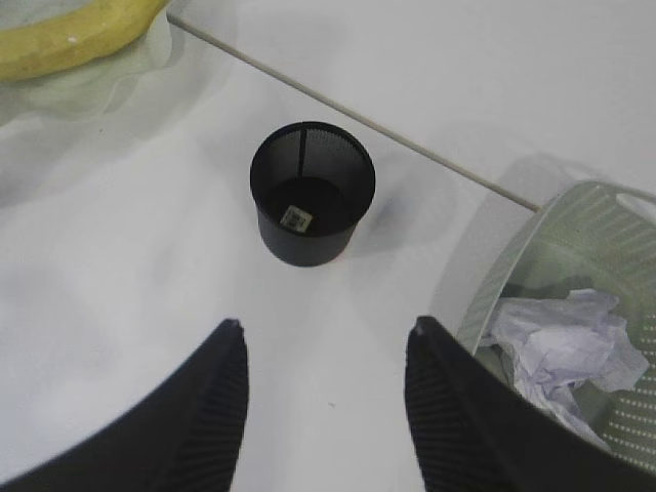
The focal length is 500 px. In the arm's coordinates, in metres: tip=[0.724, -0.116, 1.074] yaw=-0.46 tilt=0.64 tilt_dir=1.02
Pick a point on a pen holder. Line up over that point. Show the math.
Pen holder: pixel (312, 192)
Going straight down, the gripper lands at: (296, 334)
Offset right in the picture ≈ 0.014 m
Offset up in the picture ≈ 0.118 m
Picture right, in the arm's axes = (cos(yaw), sin(yaw)) = (cos(-0.46), sin(-0.46)) = (0.896, -0.444)
Picture up, in the arm's axes = (-sin(yaw), cos(yaw)) = (0.444, 0.896)
Move = offset right × picture right + offset up × picture up = 0.014 × (0.896, -0.444) + 0.118 × (0.444, 0.896) = (0.065, 0.100) m
Target = tip + move = (0.724, -0.116) + (0.065, 0.100) = (0.789, -0.016) m
Distance to move = √(0.065² + 0.100²) = 0.119 m
Lined up before the move (within 0.02 m)? 0.119 ≥ 0.02, so no
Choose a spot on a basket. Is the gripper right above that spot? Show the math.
Basket: pixel (493, 276)
Going straight down, the gripper lands at: (296, 334)
Offset right in the picture ≈ 0.142 m
Offset up in the picture ≈ 0.040 m
Picture right, in the arm's axes = (cos(yaw), sin(yaw)) = (cos(-0.46), sin(-0.46)) = (0.896, -0.444)
Picture up, in the arm's axes = (-sin(yaw), cos(yaw)) = (0.444, 0.896)
Move = offset right × picture right + offset up × picture up = 0.142 × (0.896, -0.444) + 0.040 × (0.444, 0.896) = (0.145, -0.027) m
Target = tip + move = (0.724, -0.116) + (0.145, -0.027) = (0.869, -0.143) m
Distance to move = √(0.145² + (-0.027)²) = 0.147 m
Lined up (within 0.02 m)? 0.147 ≥ 0.02, so no
